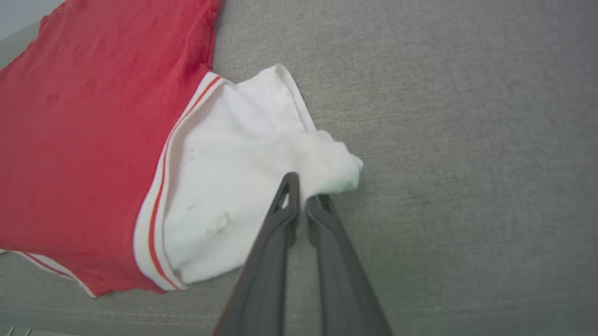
Between the spot at pixel (217, 65) and the spot at pixel (161, 279), which is at greater depth? spot at pixel (217, 65)
How much farther away does the spot at pixel (424, 318) sit than the spot at pixel (346, 253)? [cm] Leave out the unit. 4.7
From where this photo was taken, how far away is the spot at pixel (204, 119)? [cm] Leave out the unit. 16.1
Determine the distance from the spot at pixel (357, 150) to the spot at pixel (346, 253). [cm] Leave out the unit. 8.7
